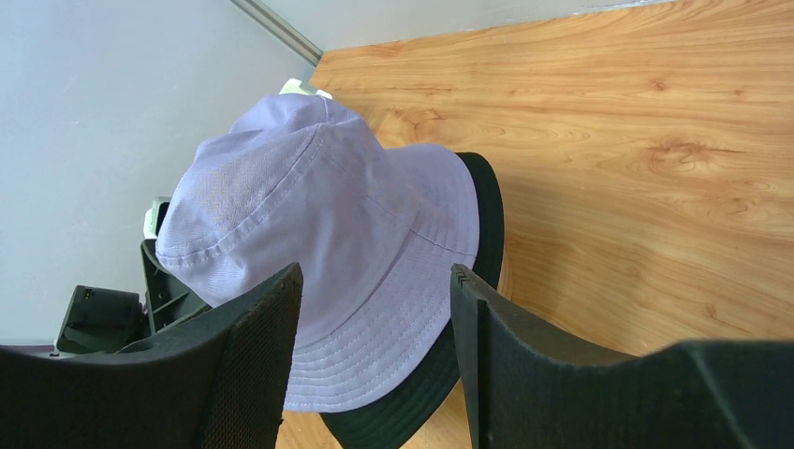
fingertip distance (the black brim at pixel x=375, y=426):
14.3 cm
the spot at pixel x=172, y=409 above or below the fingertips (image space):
below
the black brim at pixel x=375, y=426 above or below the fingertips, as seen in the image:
below
